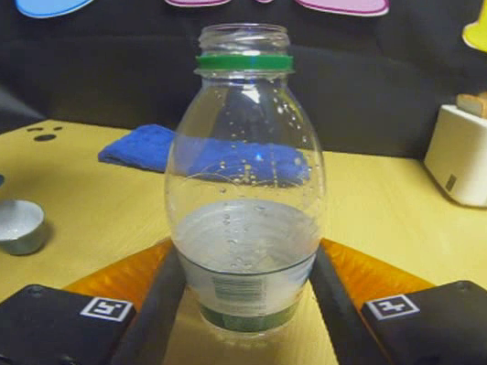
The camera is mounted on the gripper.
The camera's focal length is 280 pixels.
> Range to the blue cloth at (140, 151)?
About 43.7 centimeters
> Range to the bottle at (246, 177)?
About 9.4 centimeters
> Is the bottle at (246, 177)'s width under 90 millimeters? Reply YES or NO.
YES
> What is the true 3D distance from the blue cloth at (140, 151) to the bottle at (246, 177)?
About 38.4 centimeters
